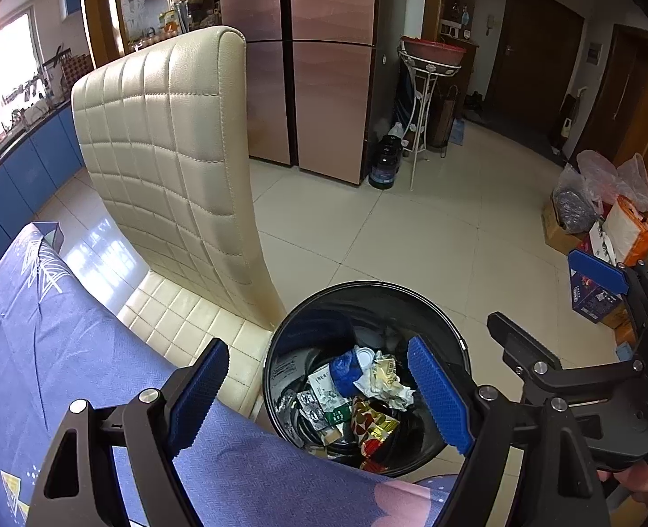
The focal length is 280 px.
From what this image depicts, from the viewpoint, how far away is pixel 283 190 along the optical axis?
1503mm

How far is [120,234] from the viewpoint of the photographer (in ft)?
4.394

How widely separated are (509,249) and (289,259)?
1.194 m

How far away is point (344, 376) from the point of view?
0.400 m

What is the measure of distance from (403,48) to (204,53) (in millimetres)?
1353

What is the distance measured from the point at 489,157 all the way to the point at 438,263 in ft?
4.703

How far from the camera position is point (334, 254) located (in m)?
1.232

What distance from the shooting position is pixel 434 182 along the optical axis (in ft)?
5.229

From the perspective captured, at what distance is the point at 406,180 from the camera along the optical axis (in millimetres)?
1589

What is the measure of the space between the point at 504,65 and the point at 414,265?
3.096 m

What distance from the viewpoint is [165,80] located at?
0.628 ft

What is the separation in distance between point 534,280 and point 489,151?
4.626 feet

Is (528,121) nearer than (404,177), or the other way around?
(404,177)

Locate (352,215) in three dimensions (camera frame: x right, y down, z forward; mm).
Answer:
(144, -244, 1385)

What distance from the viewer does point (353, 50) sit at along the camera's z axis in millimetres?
911

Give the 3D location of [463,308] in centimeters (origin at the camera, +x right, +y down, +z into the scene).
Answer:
(60.7, 19.2, 107.1)

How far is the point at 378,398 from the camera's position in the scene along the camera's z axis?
0.384 metres

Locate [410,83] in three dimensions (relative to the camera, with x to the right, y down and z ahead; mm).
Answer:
(535, -1107, 1367)

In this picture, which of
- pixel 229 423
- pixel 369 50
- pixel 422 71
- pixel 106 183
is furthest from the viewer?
pixel 422 71

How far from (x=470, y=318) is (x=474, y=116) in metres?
2.583

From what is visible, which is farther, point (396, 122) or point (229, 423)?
point (396, 122)

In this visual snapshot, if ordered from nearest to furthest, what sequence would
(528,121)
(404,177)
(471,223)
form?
1. (471,223)
2. (404,177)
3. (528,121)

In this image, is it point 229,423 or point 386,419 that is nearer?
point 229,423
